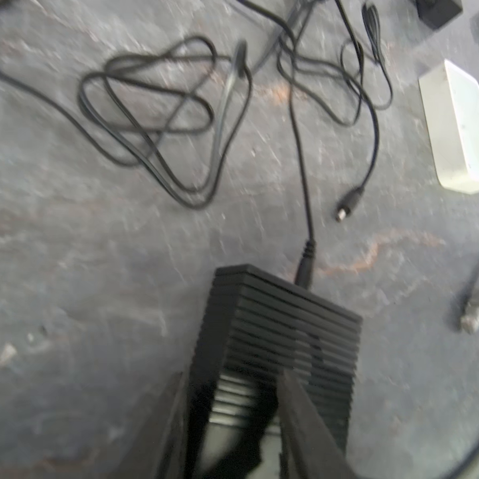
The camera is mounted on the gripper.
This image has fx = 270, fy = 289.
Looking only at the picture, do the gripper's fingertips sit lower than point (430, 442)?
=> No
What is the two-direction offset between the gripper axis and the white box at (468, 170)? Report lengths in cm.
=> Right by 20.2 cm, then up by 3.3 cm
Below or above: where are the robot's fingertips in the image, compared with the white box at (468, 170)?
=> Below
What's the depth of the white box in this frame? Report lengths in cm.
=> 22.3 cm
